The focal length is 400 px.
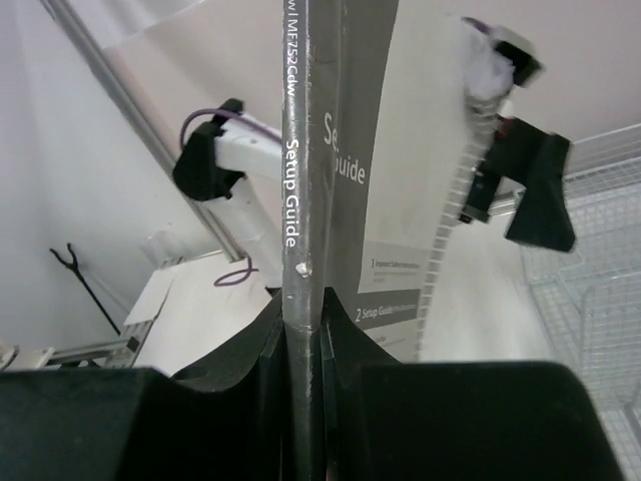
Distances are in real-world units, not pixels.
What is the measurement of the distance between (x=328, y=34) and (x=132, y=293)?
140.0 cm

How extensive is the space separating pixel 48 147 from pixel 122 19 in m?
0.437

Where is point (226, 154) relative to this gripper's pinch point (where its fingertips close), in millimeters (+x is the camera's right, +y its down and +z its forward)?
(-114, -130, 345)

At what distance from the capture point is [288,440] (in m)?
0.097

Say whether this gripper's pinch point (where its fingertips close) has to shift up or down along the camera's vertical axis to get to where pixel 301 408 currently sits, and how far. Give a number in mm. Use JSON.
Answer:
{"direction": "down", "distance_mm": 21}

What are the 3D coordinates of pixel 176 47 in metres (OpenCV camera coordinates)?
(-0.278, -0.374, 0.749)

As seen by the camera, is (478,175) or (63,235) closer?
(478,175)

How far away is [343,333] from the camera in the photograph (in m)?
0.096

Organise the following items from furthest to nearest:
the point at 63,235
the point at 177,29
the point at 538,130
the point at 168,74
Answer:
the point at 63,235
the point at 168,74
the point at 177,29
the point at 538,130

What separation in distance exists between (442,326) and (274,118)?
0.525m

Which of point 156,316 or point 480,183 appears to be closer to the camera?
point 480,183

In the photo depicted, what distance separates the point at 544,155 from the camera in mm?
344

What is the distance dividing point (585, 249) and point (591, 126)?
30.7 centimetres

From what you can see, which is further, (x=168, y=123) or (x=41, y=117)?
(x=41, y=117)

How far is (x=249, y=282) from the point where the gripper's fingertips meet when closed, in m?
0.830

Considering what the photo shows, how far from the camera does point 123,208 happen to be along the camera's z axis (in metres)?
1.095

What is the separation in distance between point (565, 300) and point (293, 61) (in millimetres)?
647

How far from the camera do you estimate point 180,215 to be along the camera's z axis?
3.567 ft

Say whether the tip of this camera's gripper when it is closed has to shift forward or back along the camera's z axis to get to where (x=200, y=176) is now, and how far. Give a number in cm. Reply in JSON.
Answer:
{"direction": "forward", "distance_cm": 37.2}

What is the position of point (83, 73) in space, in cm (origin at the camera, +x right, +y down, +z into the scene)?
(-52.0, -37.0, 85.2)

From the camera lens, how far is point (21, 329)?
1.437 metres

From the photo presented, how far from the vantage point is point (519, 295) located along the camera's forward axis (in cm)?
64.4

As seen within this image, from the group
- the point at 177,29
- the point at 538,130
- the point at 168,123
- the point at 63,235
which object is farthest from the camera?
the point at 63,235

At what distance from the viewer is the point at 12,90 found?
0.896 m

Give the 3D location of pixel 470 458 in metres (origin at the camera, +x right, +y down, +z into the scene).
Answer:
(0.011, 0.016, 0.029)

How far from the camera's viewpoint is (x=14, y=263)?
1.277 metres

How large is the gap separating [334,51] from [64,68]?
982 millimetres
